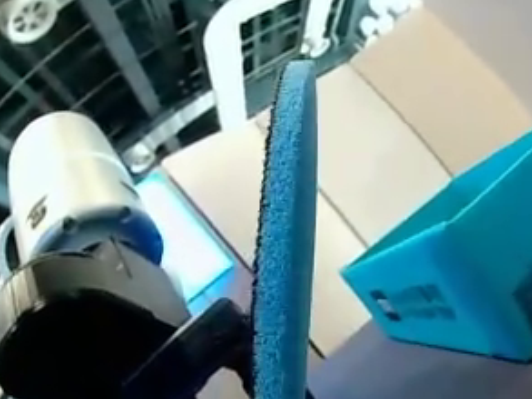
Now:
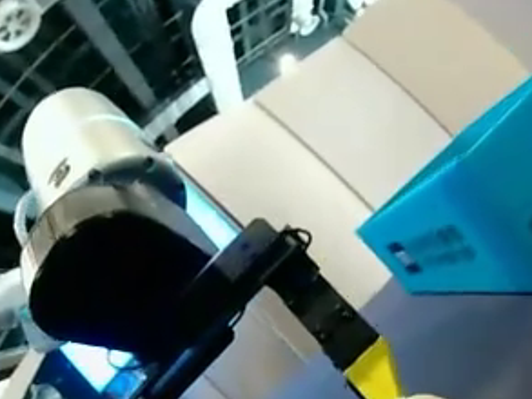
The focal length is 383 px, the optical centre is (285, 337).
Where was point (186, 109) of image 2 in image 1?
[189, 120]
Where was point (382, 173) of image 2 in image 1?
[377, 207]
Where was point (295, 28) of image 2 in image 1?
[305, 49]
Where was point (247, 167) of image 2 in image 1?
[243, 189]
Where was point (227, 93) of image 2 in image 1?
[232, 110]
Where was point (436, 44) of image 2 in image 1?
[443, 80]
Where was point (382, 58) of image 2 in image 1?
[387, 90]
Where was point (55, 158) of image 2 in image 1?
[35, 194]
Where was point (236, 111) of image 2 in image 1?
[239, 130]
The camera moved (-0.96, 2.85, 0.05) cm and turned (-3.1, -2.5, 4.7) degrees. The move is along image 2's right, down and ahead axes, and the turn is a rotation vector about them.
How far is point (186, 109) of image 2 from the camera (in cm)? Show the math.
In image 1: (189, 120)
Lens distortion: too large to triangulate
Estimated depth ≈ 491.4 cm
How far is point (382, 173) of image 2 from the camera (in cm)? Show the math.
In image 1: (377, 207)
Lens distortion: too large to triangulate
Estimated depth ≈ 204.8 cm
